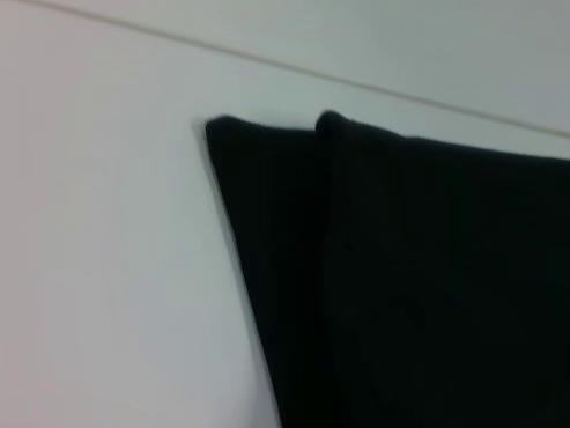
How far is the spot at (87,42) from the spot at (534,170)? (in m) 0.231 m
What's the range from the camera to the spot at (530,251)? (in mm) 323 mm
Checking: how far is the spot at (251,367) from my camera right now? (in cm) 23.6 cm
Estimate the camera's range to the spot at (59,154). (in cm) 25.4 cm
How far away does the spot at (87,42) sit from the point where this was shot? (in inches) 11.6 in
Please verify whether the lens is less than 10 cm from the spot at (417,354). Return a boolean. false
